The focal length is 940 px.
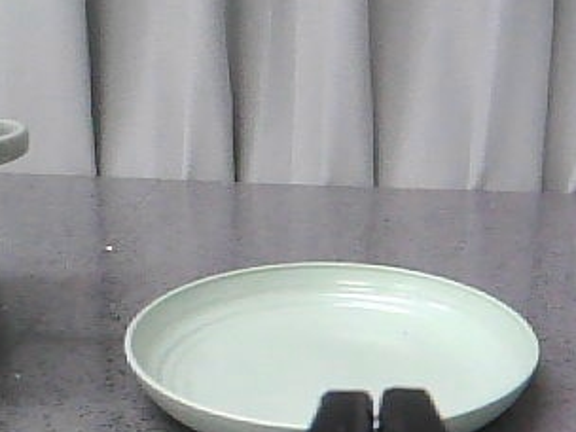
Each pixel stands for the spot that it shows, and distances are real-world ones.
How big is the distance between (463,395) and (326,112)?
447 millimetres

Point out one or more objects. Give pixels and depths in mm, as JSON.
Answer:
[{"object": "green plate", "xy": [323, 338], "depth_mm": 497}]

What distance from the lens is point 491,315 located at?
0.491 meters

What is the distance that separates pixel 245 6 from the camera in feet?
2.729

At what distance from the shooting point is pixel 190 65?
0.835 m

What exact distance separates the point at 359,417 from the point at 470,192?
2.447ft

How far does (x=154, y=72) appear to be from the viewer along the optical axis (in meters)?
0.855

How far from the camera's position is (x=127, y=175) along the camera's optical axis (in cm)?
87.7

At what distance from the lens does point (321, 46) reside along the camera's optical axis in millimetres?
826

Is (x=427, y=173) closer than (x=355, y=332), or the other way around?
(x=355, y=332)

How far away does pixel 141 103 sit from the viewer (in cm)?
86.2

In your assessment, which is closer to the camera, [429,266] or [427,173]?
[429,266]

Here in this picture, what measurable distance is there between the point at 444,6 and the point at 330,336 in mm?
420

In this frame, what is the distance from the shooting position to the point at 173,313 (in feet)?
1.643

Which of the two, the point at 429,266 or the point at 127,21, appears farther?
the point at 127,21

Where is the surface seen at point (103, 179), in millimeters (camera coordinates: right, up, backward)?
(-163, 33, -859)

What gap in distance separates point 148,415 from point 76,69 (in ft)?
1.555

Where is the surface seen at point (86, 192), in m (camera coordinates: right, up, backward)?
(-0.168, 0.020, -0.813)
